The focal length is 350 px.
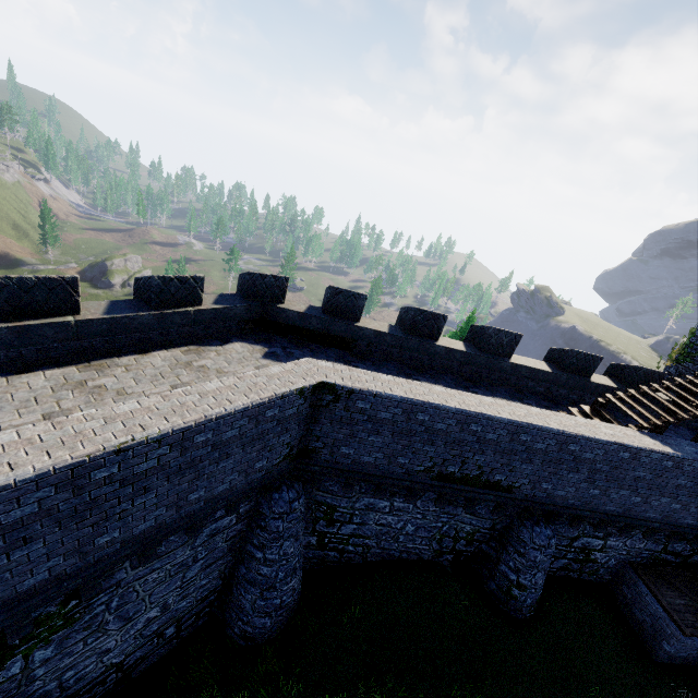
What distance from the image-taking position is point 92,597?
22.6 feet

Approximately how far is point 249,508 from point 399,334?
7227 mm

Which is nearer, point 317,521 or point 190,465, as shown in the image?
point 190,465

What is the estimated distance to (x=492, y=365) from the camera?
12984mm

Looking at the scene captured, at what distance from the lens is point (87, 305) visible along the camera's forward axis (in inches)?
326

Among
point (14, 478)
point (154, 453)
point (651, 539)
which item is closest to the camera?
point (14, 478)

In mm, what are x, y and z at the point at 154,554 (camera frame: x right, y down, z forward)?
(-4105, 4335, 7359)

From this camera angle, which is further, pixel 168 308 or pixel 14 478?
pixel 168 308

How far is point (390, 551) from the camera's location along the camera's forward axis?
39.4ft

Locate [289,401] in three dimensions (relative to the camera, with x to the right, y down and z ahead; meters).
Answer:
(-1.31, 1.17, 7.69)

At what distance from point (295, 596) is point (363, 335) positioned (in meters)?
8.45

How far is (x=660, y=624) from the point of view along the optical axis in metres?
11.6

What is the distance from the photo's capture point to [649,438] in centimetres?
1036

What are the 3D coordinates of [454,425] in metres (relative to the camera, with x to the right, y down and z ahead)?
(2.73, 1.99, 9.05)

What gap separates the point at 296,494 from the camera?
32.7ft

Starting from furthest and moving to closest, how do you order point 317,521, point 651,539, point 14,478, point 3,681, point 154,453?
1. point 651,539
2. point 317,521
3. point 3,681
4. point 154,453
5. point 14,478

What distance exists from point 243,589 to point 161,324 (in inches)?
310

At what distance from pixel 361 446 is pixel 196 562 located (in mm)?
5155

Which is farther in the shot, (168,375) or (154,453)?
(168,375)

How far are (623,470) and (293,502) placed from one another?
9.55 metres

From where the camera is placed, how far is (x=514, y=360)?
13211 millimetres

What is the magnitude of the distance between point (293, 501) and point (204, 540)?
2.39 metres

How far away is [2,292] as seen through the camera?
671 centimetres
